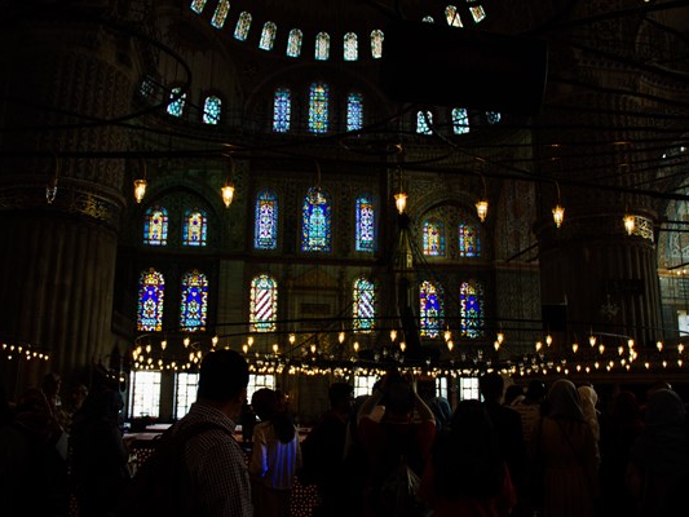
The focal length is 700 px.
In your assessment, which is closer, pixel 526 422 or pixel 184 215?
pixel 526 422

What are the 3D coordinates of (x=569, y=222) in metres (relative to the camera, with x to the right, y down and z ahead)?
(6.72, -1.06, 20.90)

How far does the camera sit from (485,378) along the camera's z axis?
5.91m

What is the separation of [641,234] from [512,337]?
10773 millimetres

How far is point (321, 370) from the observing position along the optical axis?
87.7ft

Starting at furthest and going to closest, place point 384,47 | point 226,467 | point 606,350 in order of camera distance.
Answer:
point 606,350
point 384,47
point 226,467

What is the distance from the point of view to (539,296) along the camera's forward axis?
100ft

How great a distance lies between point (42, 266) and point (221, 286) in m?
10.9

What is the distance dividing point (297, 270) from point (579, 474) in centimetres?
2527

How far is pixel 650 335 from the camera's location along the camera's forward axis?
803 inches

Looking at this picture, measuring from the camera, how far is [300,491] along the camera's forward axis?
785 centimetres

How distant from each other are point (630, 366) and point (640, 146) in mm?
6614

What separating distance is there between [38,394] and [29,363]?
13.9 metres

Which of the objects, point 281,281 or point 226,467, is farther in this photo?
point 281,281

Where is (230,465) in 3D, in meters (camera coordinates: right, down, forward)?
(-0.41, 0.75, 2.54)

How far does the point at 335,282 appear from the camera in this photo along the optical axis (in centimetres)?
3042

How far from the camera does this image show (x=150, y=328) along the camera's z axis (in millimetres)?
28418

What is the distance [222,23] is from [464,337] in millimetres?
17507

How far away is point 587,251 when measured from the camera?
20437 mm

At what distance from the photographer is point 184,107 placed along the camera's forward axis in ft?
97.8

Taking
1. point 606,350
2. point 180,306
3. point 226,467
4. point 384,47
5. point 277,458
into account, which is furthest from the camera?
point 180,306

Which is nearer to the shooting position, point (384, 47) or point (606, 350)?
point (384, 47)

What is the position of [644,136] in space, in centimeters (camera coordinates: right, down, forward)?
(906, -369, 2115)
